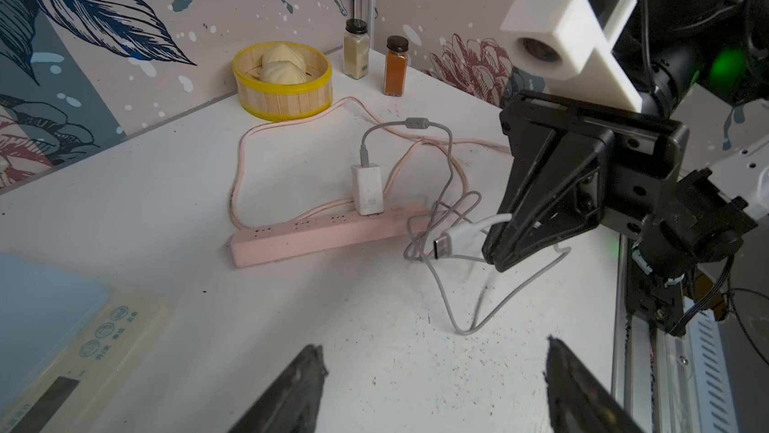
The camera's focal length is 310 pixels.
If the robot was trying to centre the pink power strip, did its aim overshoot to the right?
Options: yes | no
yes
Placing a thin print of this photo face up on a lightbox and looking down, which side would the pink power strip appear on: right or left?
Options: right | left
left
